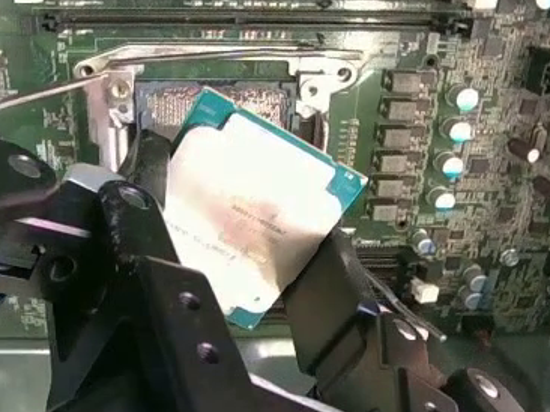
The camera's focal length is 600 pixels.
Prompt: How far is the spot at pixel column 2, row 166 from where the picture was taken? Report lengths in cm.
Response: Approximately 9.6 cm

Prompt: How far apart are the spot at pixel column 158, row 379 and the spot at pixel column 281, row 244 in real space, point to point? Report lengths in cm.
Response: Approximately 7.8 cm

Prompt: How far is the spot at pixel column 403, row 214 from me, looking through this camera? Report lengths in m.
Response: Approximately 0.257 m

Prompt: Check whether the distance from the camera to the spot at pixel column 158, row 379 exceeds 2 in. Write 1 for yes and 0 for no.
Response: 1

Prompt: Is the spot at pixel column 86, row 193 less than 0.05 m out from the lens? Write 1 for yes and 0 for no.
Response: 0

